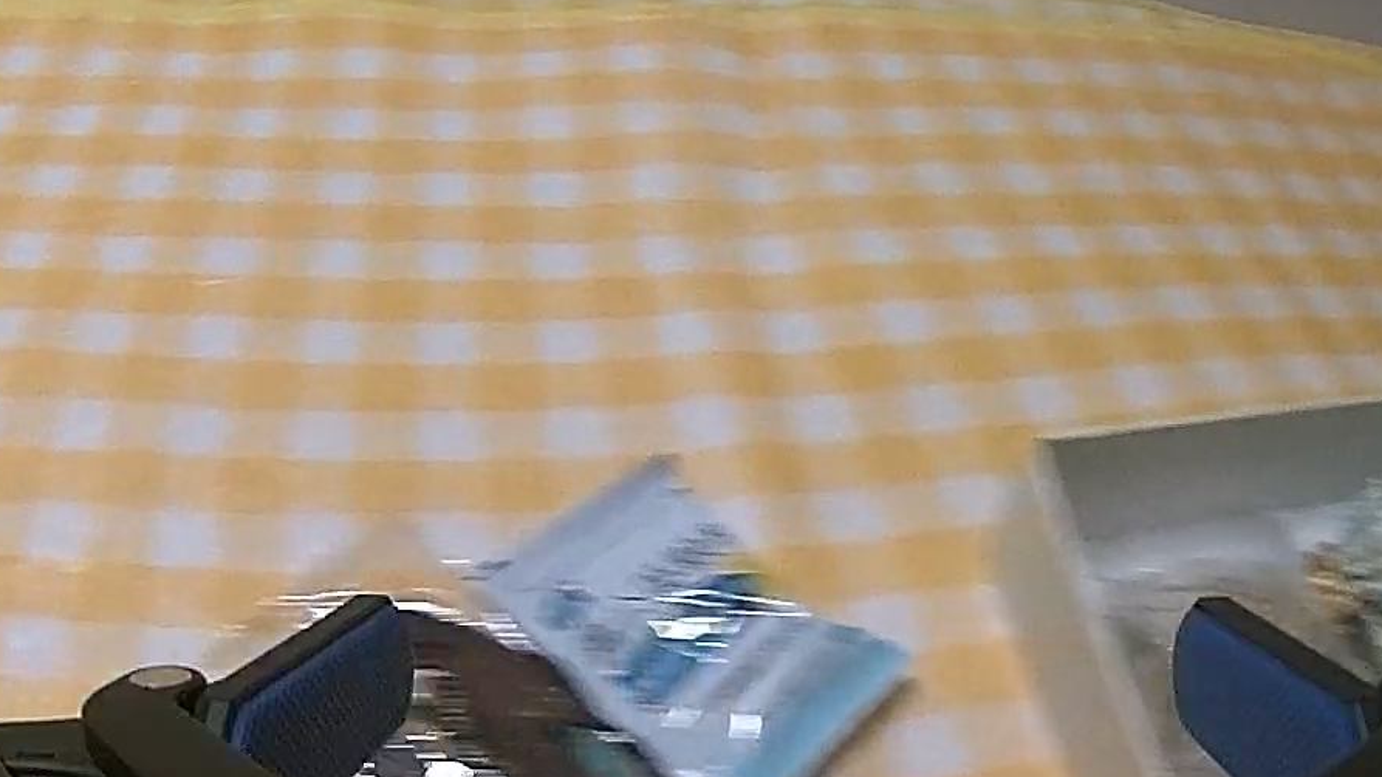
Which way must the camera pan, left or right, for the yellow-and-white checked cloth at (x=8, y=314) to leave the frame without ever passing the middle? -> right
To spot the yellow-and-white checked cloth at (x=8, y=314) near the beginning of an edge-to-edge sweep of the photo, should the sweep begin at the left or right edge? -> left
